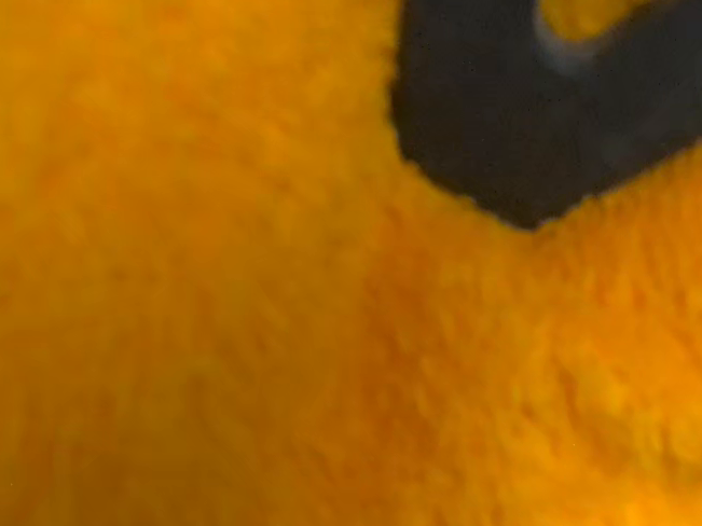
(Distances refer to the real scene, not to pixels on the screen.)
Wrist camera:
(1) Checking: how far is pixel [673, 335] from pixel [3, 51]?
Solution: They're about 5.9 centimeters apart.
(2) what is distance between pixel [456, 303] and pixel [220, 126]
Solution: About 2.3 centimeters apart.
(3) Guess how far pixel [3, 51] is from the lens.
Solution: About 7.1 centimeters.
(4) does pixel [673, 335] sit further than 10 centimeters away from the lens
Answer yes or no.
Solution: No
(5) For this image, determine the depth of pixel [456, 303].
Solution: The depth is 6.2 centimeters.
